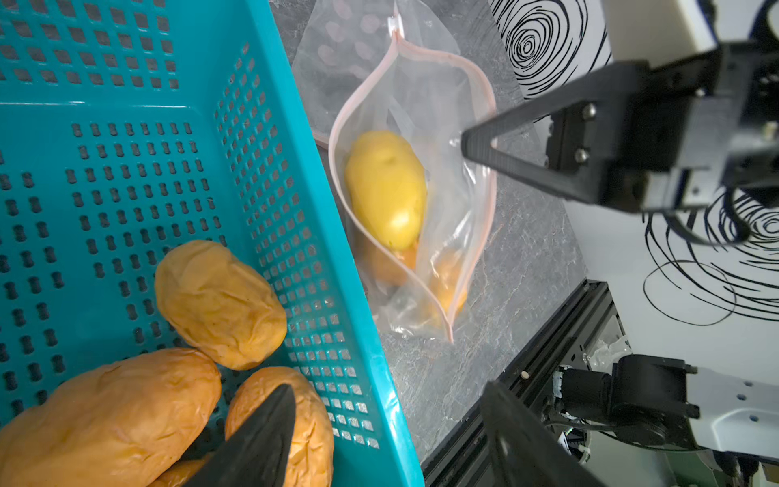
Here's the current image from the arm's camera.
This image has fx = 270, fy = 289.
Q1. Please find the distance between the smooth yellow potato near (217,301) and the gripper's fingertips. [cm]
A1. Estimated at 12.2 centimetres.

Q2. Please find the distance between the basket near (158,149) and the gripper's fingertips. [cm]
A2. Estimated at 23.7 centimetres.

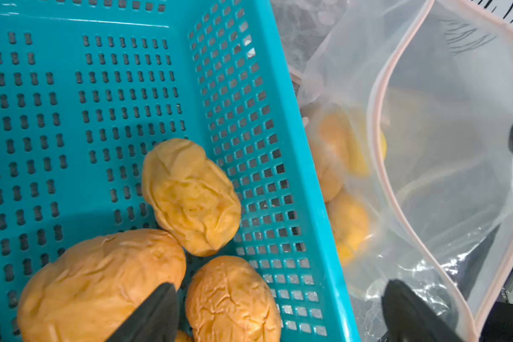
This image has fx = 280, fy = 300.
Q3. Please find the distance between the pale yellow potato near (83,294) and the gripper's fingertips. [cm]
A3. Estimated at 12.6 centimetres.

Q4. Please find the distance between the smooth yellow potato near (187,188) and the gripper's fingertips. [cm]
A4. Estimated at 12.0 centimetres.

